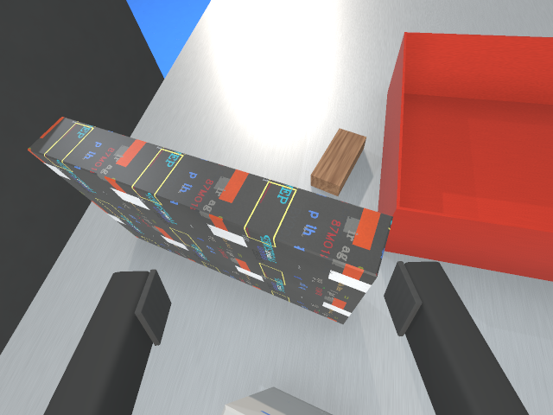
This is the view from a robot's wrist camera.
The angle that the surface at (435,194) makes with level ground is 0°.
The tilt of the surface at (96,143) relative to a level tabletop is 0°.
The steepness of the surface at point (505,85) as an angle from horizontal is 90°.
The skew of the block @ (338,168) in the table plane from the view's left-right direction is 60°.
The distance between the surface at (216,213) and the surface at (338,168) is 0.174 m.
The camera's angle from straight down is 31°.
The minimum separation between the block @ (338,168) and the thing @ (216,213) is 0.083 m.
